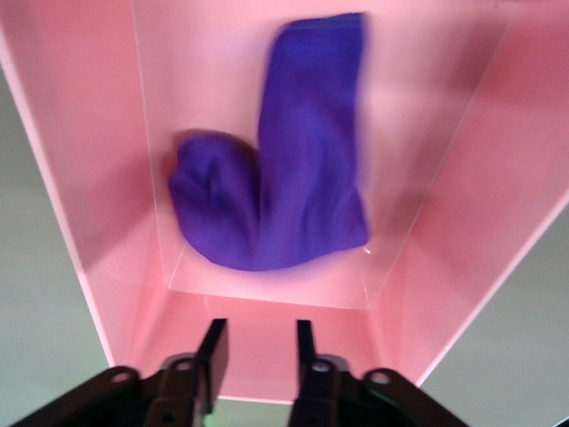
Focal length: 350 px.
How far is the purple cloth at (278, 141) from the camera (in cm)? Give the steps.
Real size ≈ 12.7 cm
Edge pixels: (180, 144), (355, 140)
Apparent size = √((355 - 180)² + (144 - 140)²) = 175 px
Depth = focal length · real size / apparent size = 350 · 12.7 / 175 = 25.4 cm
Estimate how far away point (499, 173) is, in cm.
20.1
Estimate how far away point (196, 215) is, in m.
0.271
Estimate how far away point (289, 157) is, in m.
0.234
